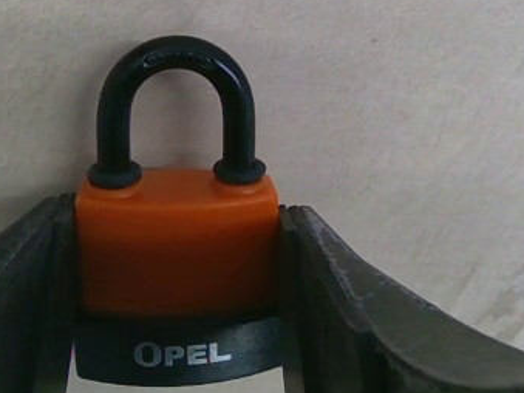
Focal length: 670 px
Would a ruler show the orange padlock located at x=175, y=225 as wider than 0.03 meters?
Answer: Yes.
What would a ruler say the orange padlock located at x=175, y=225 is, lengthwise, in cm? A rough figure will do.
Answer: About 7 centimeters.
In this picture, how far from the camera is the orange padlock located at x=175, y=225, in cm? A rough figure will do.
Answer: About 13 centimeters.
